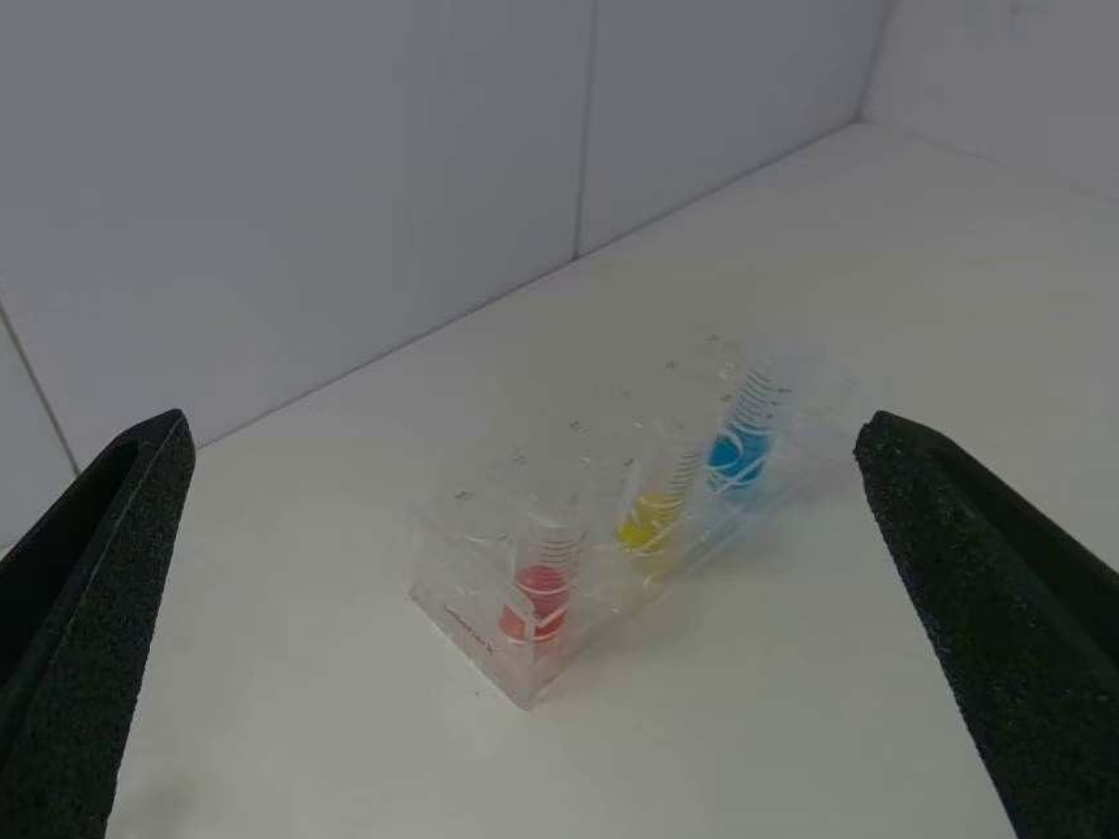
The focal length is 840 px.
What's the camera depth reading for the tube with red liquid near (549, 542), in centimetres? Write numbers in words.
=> thirty-seven centimetres
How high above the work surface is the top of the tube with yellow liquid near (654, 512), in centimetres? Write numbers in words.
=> seven centimetres
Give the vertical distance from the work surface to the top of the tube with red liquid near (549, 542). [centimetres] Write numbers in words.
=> seven centimetres
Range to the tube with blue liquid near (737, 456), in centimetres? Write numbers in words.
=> forty-two centimetres
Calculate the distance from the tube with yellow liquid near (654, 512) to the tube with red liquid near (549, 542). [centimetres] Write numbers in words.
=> six centimetres
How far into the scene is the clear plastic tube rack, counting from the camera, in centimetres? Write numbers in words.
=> thirty-eight centimetres
